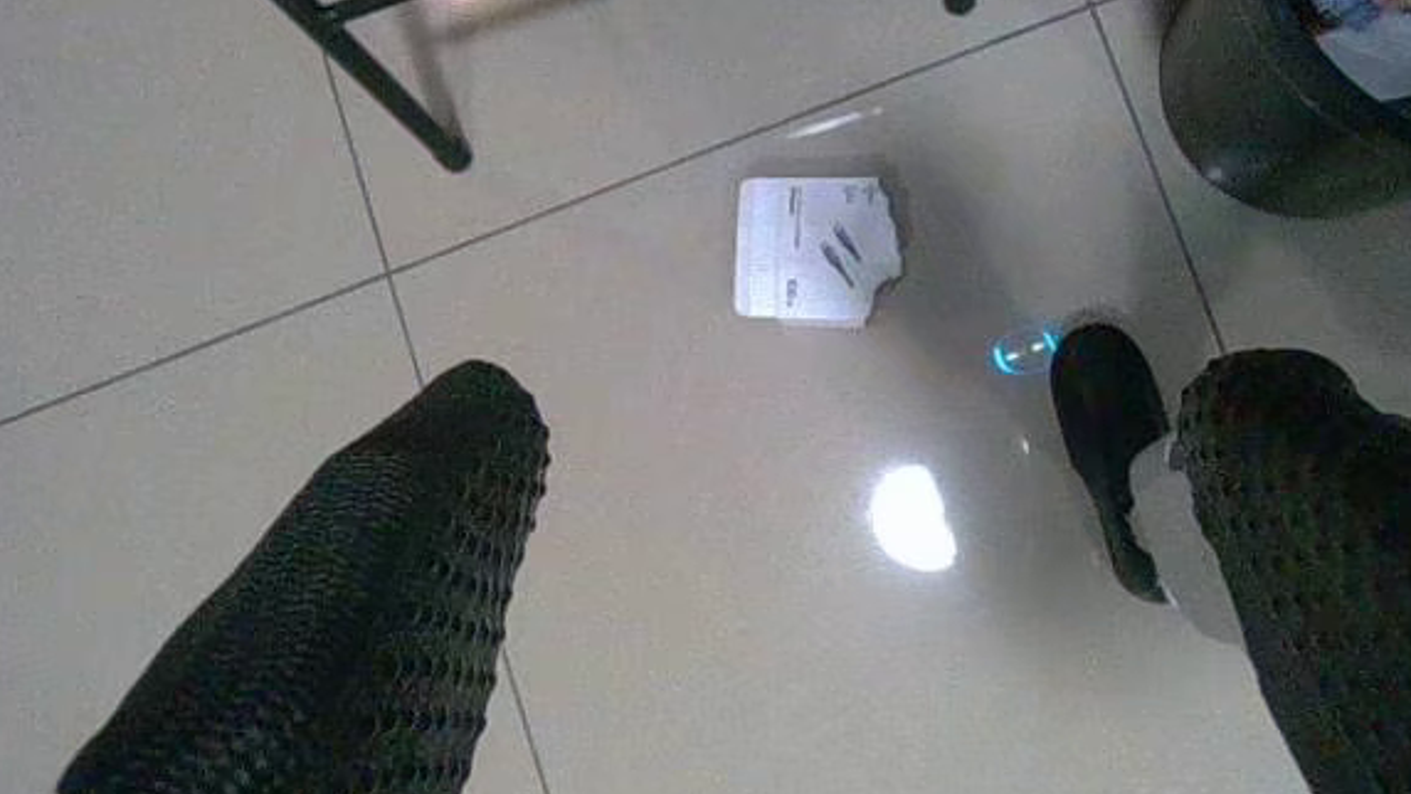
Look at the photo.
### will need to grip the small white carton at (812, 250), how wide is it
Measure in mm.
~114 mm

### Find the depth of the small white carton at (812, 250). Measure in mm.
~685 mm

